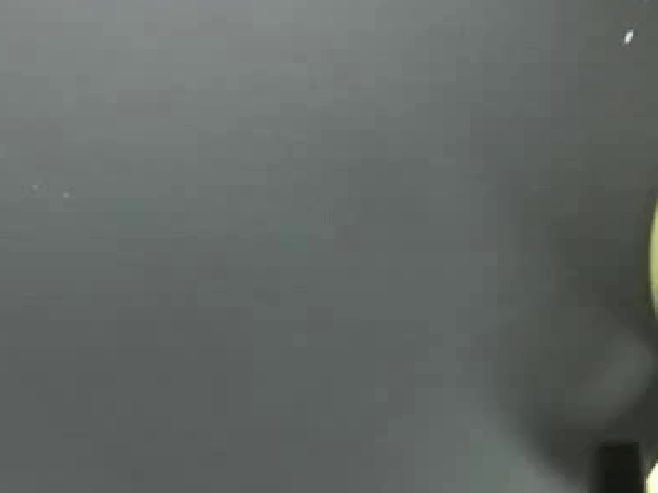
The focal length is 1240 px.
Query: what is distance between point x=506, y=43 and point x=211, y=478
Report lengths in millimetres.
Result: 111mm
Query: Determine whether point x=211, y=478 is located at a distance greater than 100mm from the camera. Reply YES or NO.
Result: YES
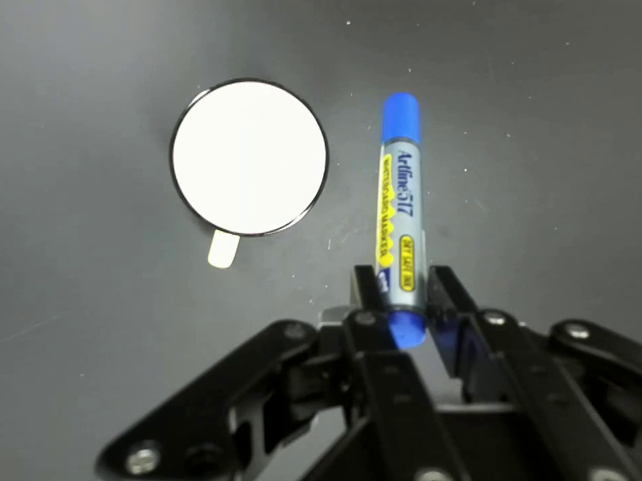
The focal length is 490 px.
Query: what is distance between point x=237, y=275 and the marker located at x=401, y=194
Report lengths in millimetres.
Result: 229mm
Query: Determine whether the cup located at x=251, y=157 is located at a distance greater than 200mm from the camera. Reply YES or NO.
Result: YES
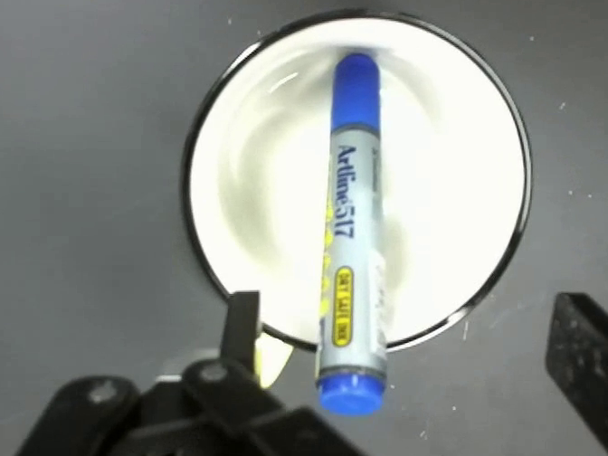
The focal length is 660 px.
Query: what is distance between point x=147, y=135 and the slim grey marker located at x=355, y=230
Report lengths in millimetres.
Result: 113mm
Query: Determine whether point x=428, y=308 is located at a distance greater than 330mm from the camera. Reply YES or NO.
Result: NO
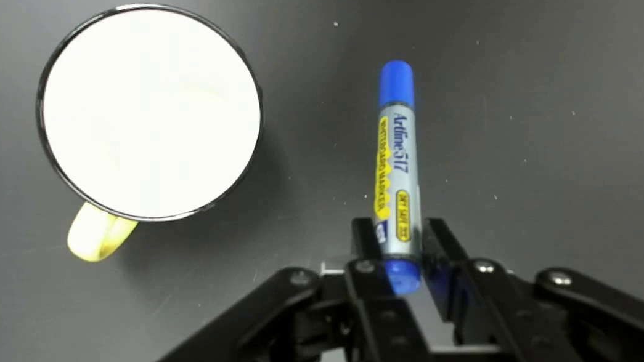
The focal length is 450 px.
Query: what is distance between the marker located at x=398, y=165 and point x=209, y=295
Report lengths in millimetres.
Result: 160mm
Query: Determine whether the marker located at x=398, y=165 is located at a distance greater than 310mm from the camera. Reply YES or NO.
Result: NO
